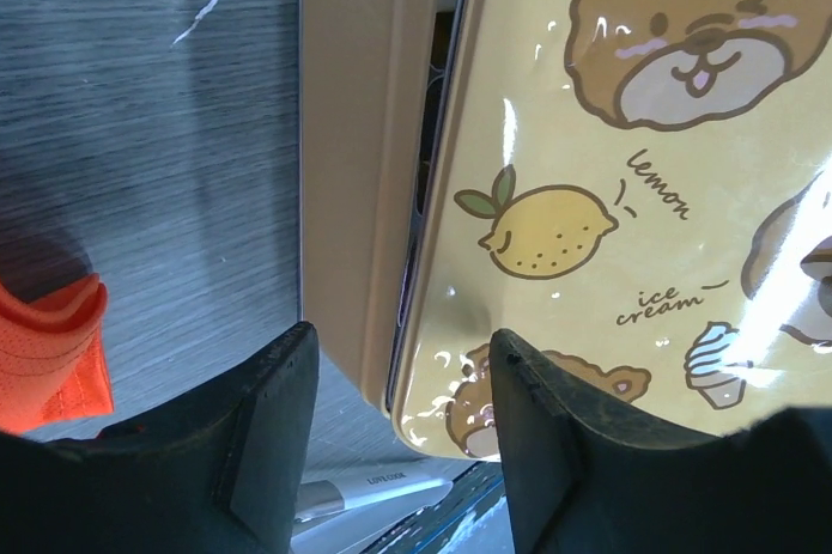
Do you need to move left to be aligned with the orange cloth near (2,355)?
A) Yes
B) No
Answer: A
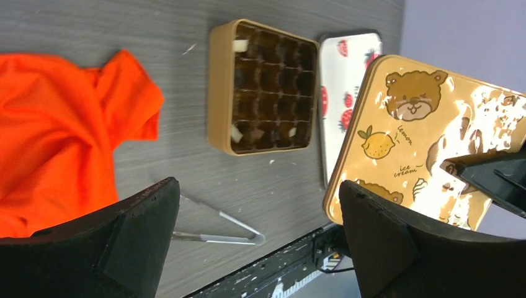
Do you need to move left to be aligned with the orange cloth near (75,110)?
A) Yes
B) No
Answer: A
